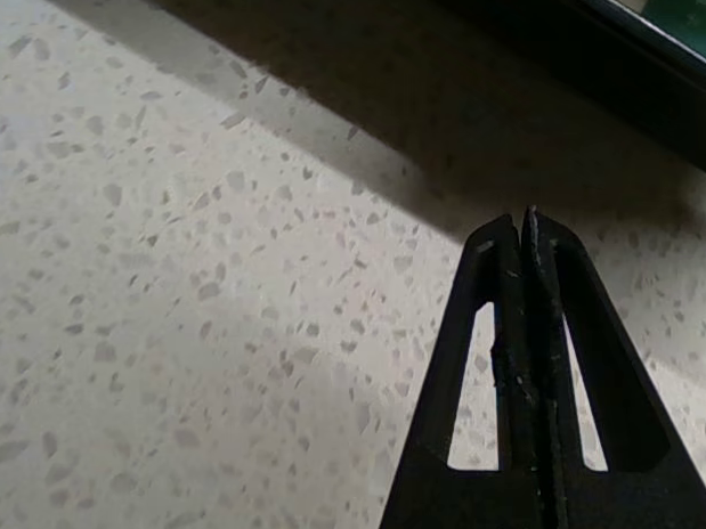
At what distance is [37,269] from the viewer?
0.596ft

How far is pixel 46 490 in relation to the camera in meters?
0.183

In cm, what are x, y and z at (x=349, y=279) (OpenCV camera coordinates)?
(0.0, 0.4, 17.9)

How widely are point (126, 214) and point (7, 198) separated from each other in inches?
1.04

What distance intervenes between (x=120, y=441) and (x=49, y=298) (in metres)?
0.037

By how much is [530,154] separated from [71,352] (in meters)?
0.117

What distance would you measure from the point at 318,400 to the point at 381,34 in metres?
0.088

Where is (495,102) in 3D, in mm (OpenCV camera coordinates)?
(35, -39, 176)

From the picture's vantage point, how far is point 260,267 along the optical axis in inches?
7.07

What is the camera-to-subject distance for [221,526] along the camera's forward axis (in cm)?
18.1

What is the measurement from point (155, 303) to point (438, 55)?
3.48 inches

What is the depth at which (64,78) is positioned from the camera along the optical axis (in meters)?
0.180

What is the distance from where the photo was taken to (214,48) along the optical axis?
17.9 centimetres

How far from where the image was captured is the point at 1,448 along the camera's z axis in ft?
0.601

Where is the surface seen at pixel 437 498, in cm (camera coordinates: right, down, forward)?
(0.9, 2.5, 8.0)

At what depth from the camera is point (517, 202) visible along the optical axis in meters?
0.177

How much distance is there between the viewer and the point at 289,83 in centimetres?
17.8

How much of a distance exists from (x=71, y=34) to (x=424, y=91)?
8.1cm
